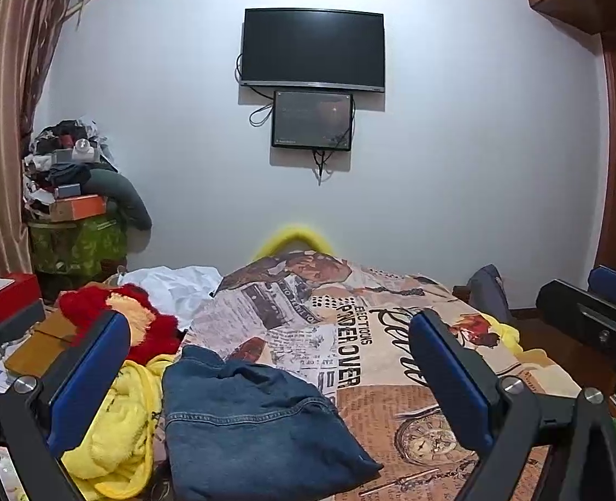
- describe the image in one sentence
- Two pairs of dark gripper fingers with blue pads reach over a messy bed with a folded denim item on a printed blanket, facing a pale wall with a mounted screen.
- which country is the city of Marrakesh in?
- Marrakesh is in Morocco.
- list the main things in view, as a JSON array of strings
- ["wall-mounted screen", "smaller dark panel below the screen", "newspaper-print blanket", "folded denim item", "yellow fluffy cloth", "red fluffy item", "white cloth", "pile of clutter", "curtain", "gripper fingers"]
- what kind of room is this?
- It looks like a cluttered bedroom.
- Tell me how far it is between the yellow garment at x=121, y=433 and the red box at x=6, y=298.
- 0.84 meters
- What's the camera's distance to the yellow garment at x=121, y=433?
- 0.36 meters
